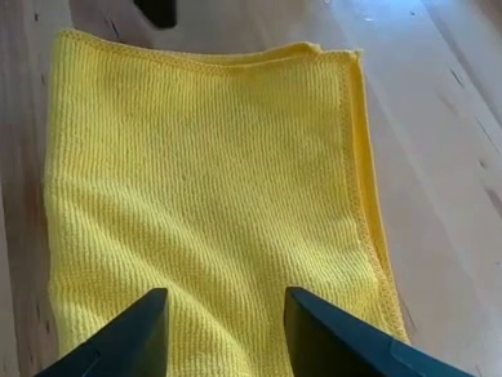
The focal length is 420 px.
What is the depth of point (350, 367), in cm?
7.1
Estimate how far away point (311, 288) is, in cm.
19.6
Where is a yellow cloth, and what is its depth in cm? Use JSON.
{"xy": [210, 194], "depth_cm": 20.6}
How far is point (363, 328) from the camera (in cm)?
8.0
